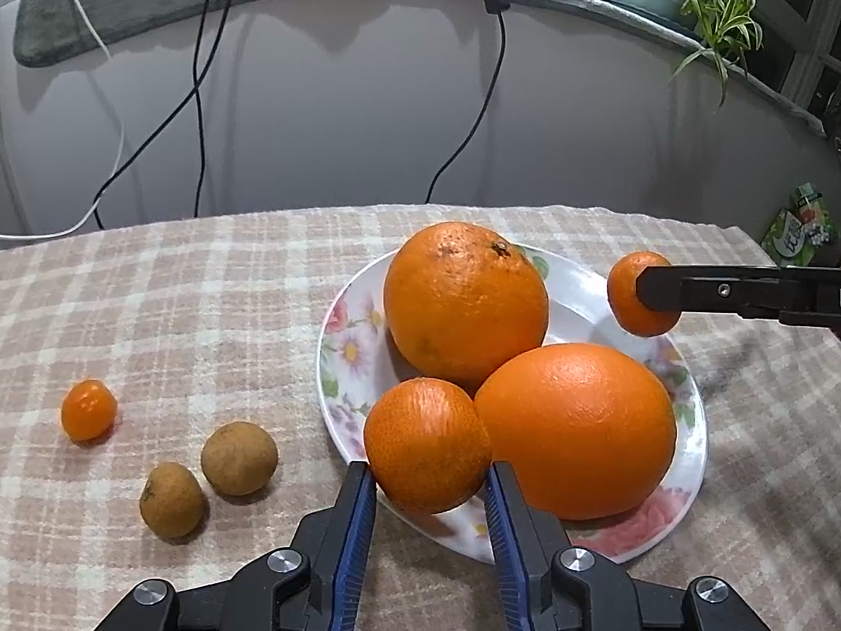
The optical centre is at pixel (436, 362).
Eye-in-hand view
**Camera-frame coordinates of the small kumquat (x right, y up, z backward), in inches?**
[-5.7, -0.9, -5.9]

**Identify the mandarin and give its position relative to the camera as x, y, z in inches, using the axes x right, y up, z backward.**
[0.0, -0.8, -4.1]

